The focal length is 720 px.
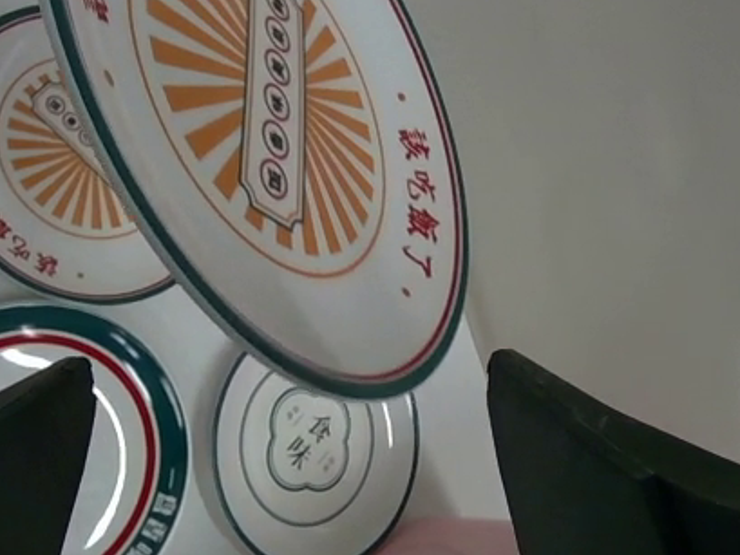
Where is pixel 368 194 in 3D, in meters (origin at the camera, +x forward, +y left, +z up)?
(0.217, 0.001, 0.025)

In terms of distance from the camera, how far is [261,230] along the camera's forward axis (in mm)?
170

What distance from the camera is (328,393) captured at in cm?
16.4

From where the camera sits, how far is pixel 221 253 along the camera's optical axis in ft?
0.505

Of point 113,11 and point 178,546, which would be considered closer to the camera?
point 113,11

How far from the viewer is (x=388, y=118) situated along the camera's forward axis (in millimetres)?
239

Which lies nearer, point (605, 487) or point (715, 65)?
point (605, 487)

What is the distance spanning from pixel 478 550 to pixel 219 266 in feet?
1.209

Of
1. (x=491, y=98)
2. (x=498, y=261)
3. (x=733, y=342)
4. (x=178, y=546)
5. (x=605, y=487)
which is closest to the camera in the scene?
(x=605, y=487)

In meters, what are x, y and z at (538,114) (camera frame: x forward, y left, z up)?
(0.531, -0.122, 0.119)

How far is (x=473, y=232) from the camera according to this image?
608 mm

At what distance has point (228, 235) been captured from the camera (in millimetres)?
159

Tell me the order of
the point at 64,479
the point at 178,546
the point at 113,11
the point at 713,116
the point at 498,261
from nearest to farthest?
the point at 64,479, the point at 113,11, the point at 178,546, the point at 713,116, the point at 498,261

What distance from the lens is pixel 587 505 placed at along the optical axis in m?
0.097

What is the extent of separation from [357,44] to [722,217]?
1.079 ft

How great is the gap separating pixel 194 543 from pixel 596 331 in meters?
0.333

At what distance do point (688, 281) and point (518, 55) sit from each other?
0.647 feet

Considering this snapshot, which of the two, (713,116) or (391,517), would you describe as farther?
(391,517)

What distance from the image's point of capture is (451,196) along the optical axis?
0.824 ft

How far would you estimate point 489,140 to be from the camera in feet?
1.854

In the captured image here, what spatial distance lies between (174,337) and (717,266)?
354 millimetres

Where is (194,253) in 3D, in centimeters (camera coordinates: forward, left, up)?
(14.6, 3.6, 0.5)
